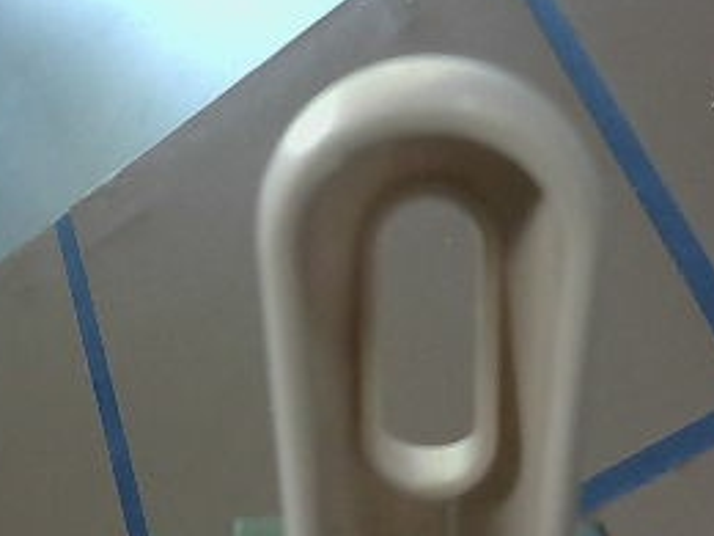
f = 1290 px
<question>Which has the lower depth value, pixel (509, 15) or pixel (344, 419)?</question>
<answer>pixel (344, 419)</answer>
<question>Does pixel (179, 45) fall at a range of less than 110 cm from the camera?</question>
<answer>No.</answer>
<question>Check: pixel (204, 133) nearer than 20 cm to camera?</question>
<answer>No.</answer>
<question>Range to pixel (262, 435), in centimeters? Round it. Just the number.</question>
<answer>49</answer>
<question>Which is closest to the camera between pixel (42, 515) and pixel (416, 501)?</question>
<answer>pixel (416, 501)</answer>
